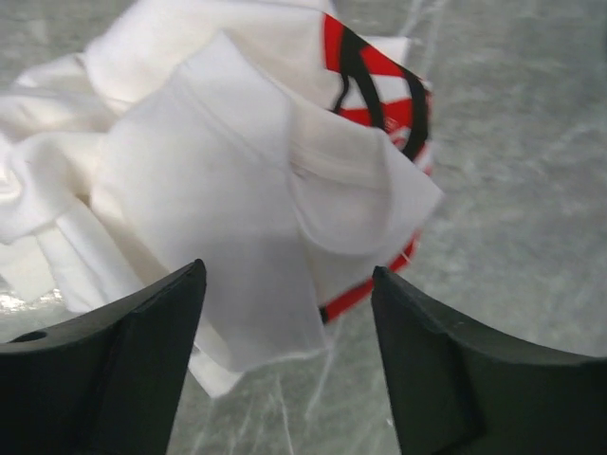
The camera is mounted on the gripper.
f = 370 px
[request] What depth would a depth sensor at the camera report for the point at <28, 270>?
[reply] About 0.208 metres.
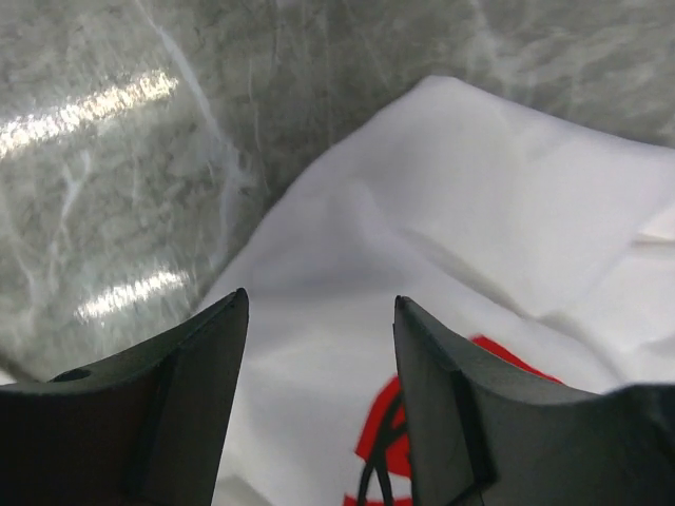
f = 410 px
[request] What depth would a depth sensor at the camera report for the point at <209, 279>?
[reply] About 0.173 metres.
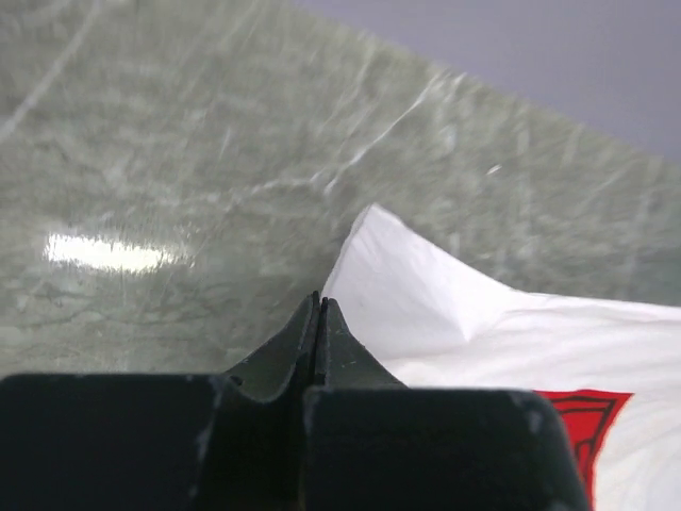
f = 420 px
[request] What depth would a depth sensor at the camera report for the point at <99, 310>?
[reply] About 0.297 metres.
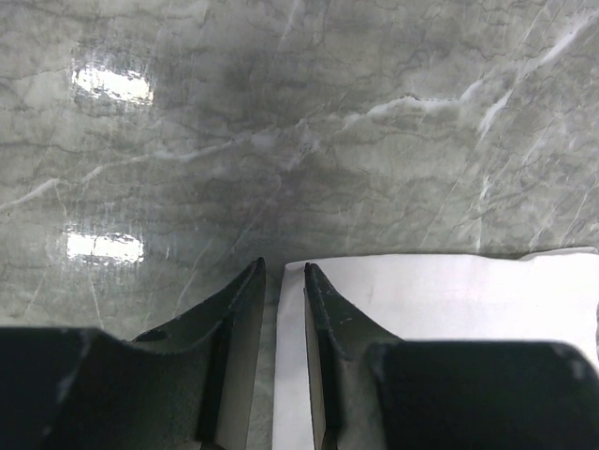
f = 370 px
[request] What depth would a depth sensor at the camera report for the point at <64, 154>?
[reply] About 0.122 metres.
